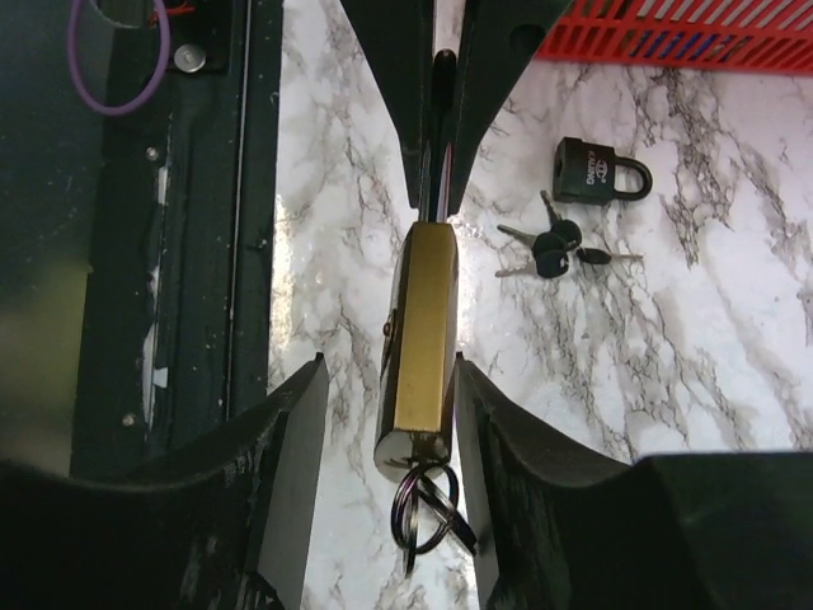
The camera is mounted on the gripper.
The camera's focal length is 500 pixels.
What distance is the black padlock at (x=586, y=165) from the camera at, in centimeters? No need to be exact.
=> ~44 cm
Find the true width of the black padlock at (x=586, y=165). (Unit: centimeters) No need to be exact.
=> ~5 cm
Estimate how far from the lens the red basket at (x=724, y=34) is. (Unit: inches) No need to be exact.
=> ~17 in
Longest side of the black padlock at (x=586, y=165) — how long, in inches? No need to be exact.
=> ~4 in
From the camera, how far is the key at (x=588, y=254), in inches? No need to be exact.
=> ~17 in
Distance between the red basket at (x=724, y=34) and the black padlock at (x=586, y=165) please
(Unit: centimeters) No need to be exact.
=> ~16 cm
